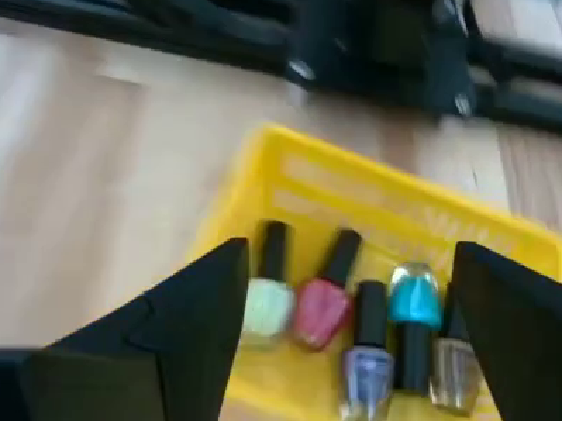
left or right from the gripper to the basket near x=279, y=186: left
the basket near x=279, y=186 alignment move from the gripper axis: 26 millimetres left, then 28 millimetres down
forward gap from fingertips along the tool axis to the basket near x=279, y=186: 119 millimetres
